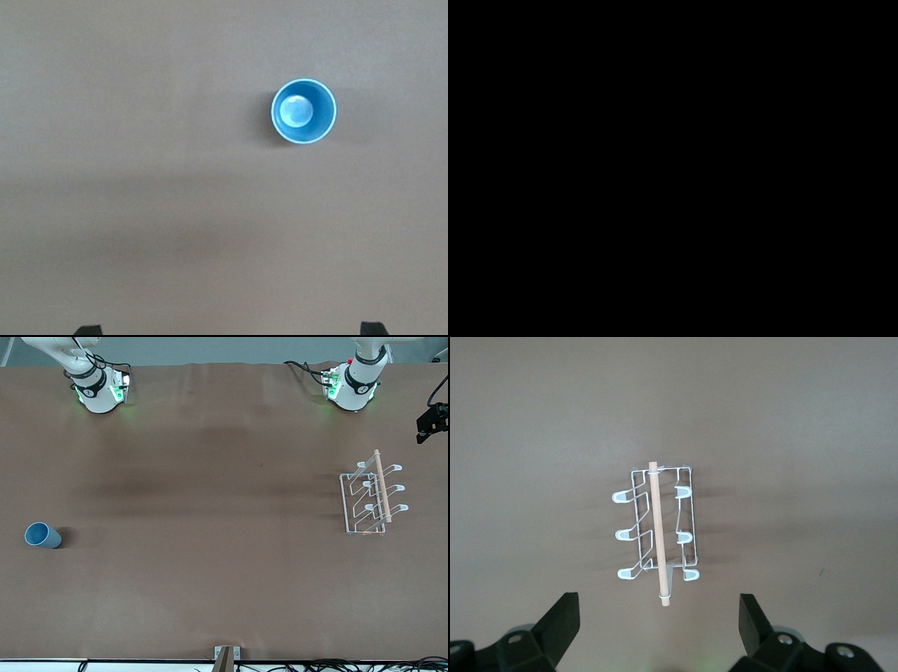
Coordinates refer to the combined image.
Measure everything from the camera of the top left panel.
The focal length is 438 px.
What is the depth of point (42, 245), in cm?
66.3
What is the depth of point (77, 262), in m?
0.667
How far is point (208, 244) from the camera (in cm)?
66.3
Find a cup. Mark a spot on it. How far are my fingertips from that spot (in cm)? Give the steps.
Where the fingertips would meet: pixel (232, 330), depth ≈ 16.4 cm
Cup: pixel (303, 112), depth ≈ 62.5 cm
Forward = object depth - fingertip depth = 62.5 - 16.4 = 46.1 cm
Right of the fingertips ≈ 7.0 cm
Down from the fingertips ≈ -14.5 cm
Straight-line distance = sqrt(forward^2 + right^2 + down^2) = sqrt(46.1^2 + 7.0^2 + (-14.5)^2) = 48.8 cm
